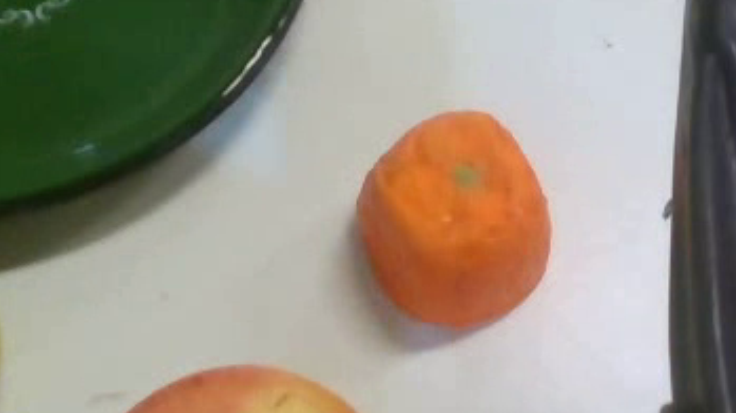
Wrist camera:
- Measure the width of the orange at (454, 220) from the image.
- approximately 5.9 cm
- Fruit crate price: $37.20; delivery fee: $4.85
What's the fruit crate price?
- $37.20
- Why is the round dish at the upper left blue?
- It isn't blue; the dish is green with a dark rim.
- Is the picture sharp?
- No, it's rather soft and blurry, with little fine detail.
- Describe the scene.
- A lumpy orange object with a small greenish spot on it sits on a white surface. Part of a dark green, glossy round dish shows at the upper left, and the top of a red and yellow fruit peeks in at the bottom. Something black runs along the right edge.
